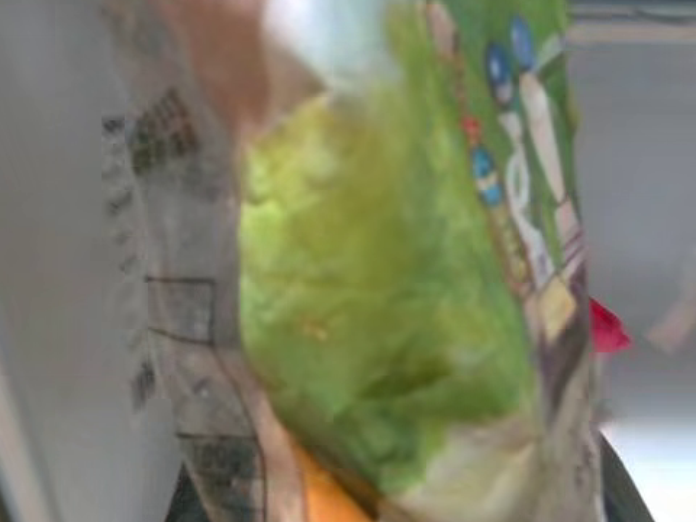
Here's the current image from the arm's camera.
<question>Depth of the spot at 369,22 from the viewer, in inches? No need to be exact.</question>
<answer>The spot at 369,22 sits about 2 in away.</answer>
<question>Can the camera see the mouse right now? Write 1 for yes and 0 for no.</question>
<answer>0</answer>
<question>Tell me the distance between the camera and the spot at 457,22. Answer in inches. No need to be exact.</question>
<answer>Estimated at 2 in.</answer>
<question>What's the camera depth reading for the snack bag located at 377,273, in inches? No need to be exact.</question>
<answer>Around 2 in.</answer>
